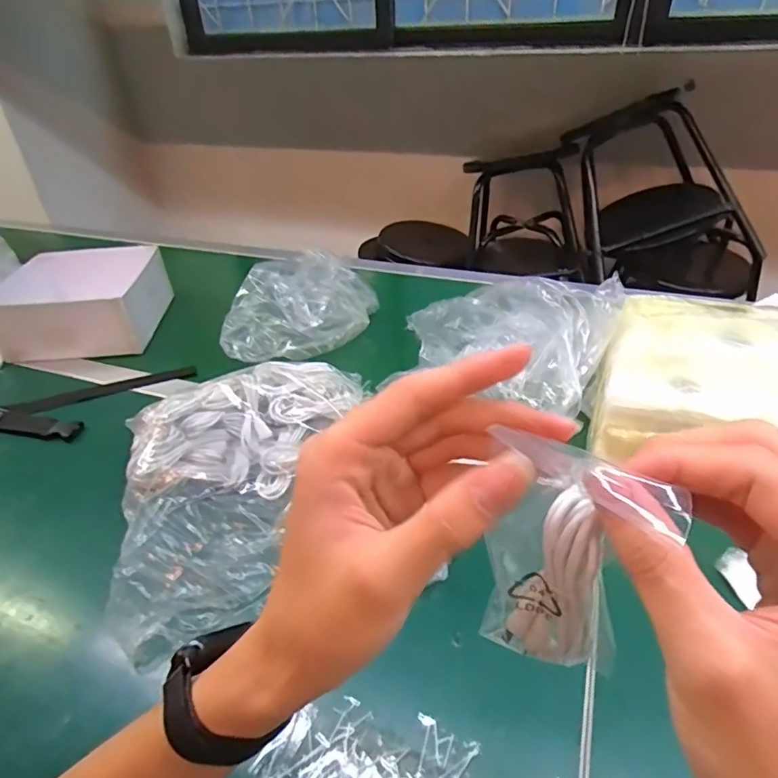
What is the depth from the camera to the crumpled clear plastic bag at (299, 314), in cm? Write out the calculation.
Edge pixels: (219, 336), (379, 301)
Actual size across the view: about 23.7 cm
Size in pixels = sqrt((379 - 219)^2 + (336 - 301)^2) = 164 px
Focal length: about 530 px
Depth = focal length * actual size / size in pixels = 530 * 23.7 / 164 = 76.6 cm
